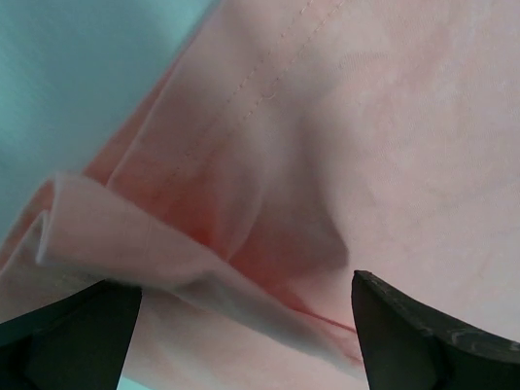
Query: sideways offset the pink cloth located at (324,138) vs gripper
(A) right by 3 centimetres
(B) left by 3 centimetres
Result: (A)
Query: What is the depth gap between the gripper fingertips and the pink cloth, along the approach direction only?
(A) 4 centimetres
(B) 2 centimetres
Result: (B)
